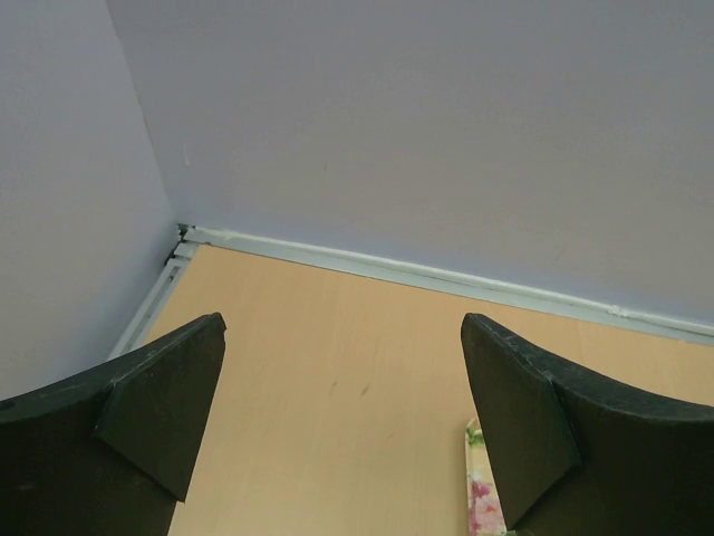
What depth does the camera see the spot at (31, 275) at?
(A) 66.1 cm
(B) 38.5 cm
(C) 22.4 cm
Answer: B
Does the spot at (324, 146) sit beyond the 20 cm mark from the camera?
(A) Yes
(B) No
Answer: A
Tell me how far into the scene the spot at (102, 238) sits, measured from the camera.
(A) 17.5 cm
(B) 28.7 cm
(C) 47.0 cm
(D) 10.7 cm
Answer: C
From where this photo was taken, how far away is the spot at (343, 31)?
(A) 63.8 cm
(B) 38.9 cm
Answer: B
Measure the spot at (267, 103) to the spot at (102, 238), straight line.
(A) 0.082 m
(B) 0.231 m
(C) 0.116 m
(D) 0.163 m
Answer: B
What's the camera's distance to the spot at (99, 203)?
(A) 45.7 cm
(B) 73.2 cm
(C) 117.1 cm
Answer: A
